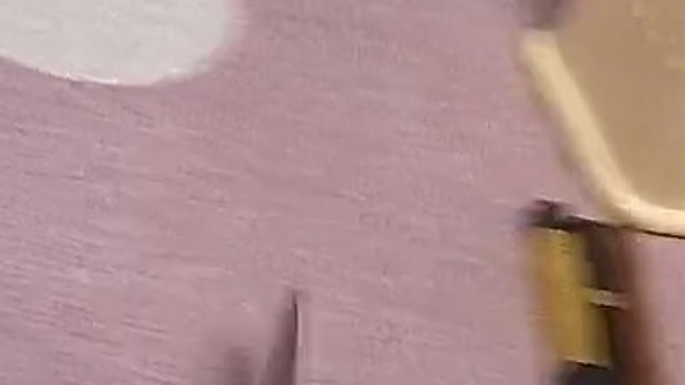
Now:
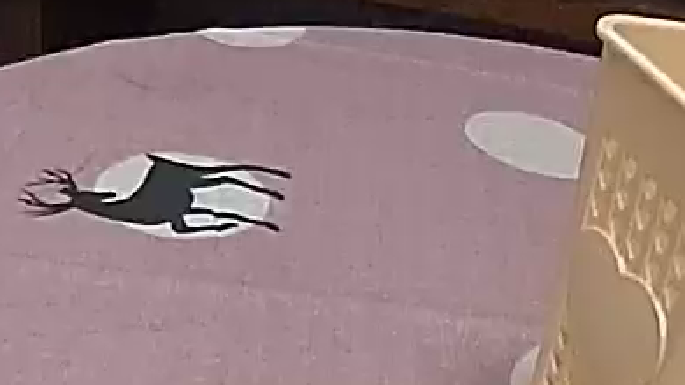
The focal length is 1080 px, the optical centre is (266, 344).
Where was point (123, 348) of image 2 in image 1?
out of view
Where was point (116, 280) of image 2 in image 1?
out of view
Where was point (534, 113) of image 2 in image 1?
out of view
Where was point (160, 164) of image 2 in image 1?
out of view
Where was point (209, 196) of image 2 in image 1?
out of view
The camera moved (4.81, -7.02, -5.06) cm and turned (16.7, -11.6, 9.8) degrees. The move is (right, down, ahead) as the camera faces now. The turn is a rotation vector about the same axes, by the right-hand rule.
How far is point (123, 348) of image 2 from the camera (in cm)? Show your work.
Same point in image 1: out of view, so can't triangulate
Estimated depth ~ 35.5 cm
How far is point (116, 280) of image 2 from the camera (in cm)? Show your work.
Same point in image 1: out of view, so can't triangulate
Estimated depth ~ 38.5 cm
